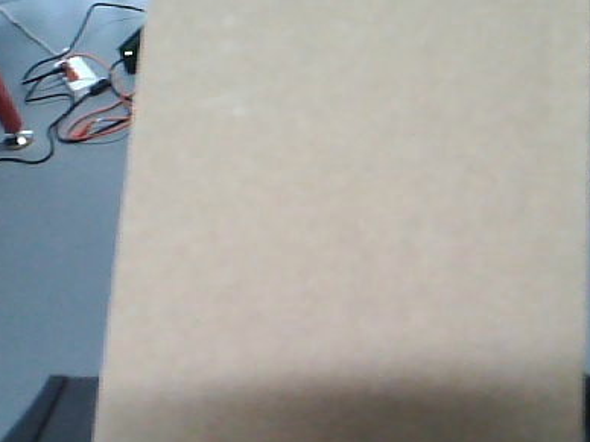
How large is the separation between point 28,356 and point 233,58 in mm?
1610

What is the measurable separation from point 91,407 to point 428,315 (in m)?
0.045

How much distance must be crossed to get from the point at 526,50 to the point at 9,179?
2.146 m

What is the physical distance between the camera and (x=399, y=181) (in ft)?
0.262

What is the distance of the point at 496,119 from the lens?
8.1 centimetres

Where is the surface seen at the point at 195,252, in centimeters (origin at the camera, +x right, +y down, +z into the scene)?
(-1.1, 0.3, 8.1)

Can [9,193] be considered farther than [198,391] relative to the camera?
Yes

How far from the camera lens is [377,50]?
83 mm

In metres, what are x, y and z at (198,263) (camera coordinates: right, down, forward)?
(-0.010, 0.005, 0.081)

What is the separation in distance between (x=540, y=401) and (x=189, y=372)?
0.036 meters

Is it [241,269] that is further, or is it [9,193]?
[9,193]

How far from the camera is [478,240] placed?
79 mm

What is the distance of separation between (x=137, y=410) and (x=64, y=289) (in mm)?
1712

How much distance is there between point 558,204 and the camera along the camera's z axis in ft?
0.258

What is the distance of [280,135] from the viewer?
0.082 meters

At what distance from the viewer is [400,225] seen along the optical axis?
7.9 cm

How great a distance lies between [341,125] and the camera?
0.081m

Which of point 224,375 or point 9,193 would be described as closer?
point 224,375

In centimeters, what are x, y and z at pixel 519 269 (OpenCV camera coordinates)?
(2.3, 0.5, 7.8)

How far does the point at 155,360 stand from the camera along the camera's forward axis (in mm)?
80
